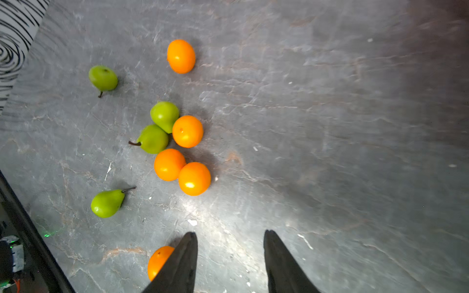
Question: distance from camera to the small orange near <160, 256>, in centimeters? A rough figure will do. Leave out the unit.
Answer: 17

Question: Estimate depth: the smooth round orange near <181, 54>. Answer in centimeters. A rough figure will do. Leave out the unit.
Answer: 18

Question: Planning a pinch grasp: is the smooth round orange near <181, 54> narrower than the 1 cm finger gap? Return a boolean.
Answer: false

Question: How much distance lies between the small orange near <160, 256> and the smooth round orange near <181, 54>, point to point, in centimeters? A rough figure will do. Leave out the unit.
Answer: 20

